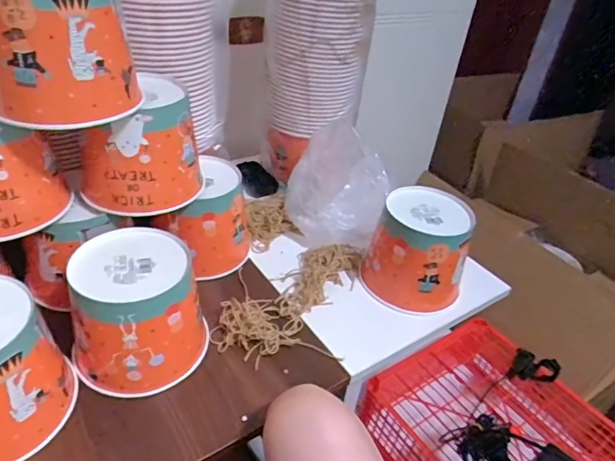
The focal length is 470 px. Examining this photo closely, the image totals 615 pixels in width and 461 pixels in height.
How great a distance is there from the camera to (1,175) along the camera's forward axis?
19.82 inches

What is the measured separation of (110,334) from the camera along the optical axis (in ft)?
1.62

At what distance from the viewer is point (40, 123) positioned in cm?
46.9

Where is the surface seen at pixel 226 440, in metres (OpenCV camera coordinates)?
(-0.089, 0.230, 0.510)

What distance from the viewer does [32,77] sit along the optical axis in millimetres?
446

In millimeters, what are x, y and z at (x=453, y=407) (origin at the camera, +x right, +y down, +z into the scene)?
(290, 350, 922)

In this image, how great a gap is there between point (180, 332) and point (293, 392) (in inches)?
6.01

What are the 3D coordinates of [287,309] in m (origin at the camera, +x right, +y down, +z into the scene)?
(-0.028, 0.114, 0.673)

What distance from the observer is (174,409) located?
0.54m

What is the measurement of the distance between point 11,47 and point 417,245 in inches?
20.39

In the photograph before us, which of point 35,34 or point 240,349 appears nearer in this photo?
point 35,34

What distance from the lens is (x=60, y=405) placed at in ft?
1.65

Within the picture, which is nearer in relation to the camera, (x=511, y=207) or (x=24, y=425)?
(x=24, y=425)

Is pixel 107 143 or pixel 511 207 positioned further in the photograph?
pixel 511 207

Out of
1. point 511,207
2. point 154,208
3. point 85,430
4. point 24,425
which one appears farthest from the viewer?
point 511,207

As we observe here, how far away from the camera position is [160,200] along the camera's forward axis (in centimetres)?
60.5

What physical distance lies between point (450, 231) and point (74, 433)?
1.727ft

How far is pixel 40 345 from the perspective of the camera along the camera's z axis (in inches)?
18.37

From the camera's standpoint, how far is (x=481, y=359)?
1.10 metres

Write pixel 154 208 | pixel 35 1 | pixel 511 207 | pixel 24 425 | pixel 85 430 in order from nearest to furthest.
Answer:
pixel 35 1
pixel 24 425
pixel 85 430
pixel 154 208
pixel 511 207

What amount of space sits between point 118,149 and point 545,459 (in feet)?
2.82

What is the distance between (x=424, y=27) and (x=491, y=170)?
540 millimetres

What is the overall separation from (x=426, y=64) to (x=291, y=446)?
1271 millimetres
